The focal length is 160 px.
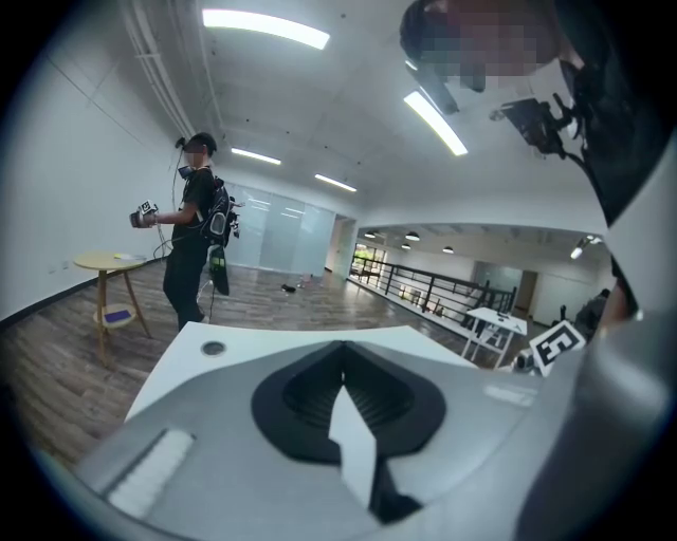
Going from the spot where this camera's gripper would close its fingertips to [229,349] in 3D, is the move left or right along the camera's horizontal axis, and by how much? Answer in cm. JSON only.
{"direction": "left", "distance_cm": 26.1}

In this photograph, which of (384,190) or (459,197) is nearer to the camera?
(459,197)

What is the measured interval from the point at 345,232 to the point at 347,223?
0.34 metres

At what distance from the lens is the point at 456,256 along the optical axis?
12.555 feet

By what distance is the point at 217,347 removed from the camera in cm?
29.0

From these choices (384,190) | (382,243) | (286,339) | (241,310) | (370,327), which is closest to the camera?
(286,339)

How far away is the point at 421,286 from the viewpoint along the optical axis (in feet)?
12.01

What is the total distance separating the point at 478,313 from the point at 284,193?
475.8 cm

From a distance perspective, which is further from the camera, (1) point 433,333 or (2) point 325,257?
(2) point 325,257

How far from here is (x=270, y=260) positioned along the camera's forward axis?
4.24m

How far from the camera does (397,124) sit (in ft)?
7.07

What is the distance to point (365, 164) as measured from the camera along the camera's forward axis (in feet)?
12.23

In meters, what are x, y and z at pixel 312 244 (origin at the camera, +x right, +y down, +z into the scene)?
(-0.814, -0.678, 4.705)

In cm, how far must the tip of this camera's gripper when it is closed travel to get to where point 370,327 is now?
232.5

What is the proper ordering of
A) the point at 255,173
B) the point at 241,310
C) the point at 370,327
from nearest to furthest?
the point at 241,310, the point at 370,327, the point at 255,173

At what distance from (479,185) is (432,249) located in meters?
2.40

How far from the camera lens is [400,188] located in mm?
3857

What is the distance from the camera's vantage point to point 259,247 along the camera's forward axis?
13.315ft

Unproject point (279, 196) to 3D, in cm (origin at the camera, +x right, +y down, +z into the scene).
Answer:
(-165.0, -196.4, 405.1)

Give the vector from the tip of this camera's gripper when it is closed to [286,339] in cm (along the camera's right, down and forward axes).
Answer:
(-15.7, 14.8, 30.1)

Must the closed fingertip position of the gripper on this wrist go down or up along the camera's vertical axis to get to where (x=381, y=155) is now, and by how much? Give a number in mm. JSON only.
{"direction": "up", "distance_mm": 2638}

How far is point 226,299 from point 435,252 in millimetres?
5057

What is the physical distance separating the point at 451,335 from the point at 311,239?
4.13m

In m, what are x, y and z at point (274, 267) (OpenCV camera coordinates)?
(-1.837, 0.016, 4.321)

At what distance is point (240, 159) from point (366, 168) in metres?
3.38

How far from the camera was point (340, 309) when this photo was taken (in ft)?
8.86

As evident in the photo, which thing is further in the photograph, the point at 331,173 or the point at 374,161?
the point at 331,173
